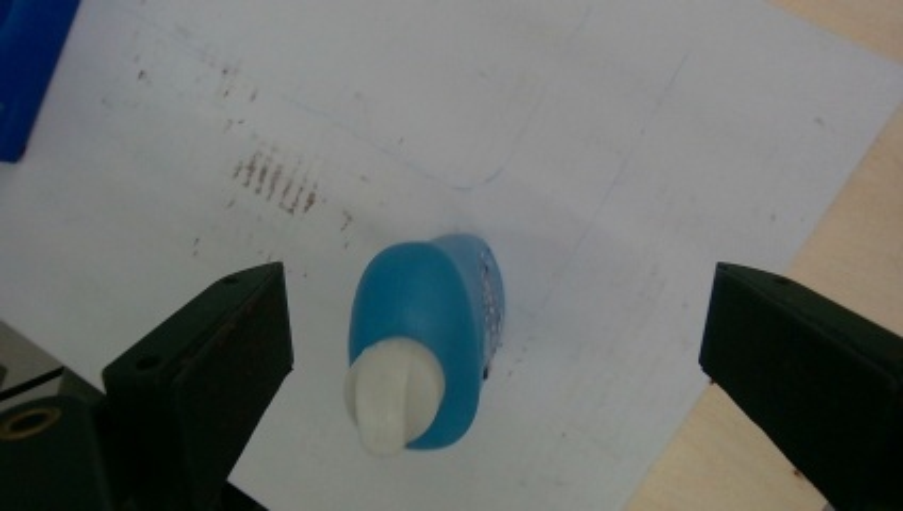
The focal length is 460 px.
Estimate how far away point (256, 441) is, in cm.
37.5
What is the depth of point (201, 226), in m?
0.373
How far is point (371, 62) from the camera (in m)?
0.341
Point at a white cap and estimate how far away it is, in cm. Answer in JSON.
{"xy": [397, 377], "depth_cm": 14.7}
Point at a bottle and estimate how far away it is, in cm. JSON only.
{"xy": [427, 314], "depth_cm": 17.0}
